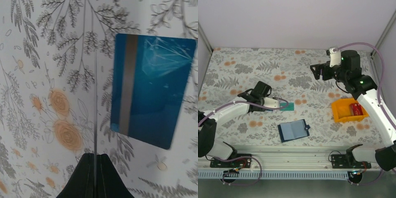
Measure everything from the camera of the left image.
(1) From this photo, how wide is the blue plastic card at 150,90 in cm? Round it. Format: JSON
Solution: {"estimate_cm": 5}
(2) What's the range from the camera to the blue plastic card at 150,90 in cm? Round it. Format: JSON
Solution: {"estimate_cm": 13}
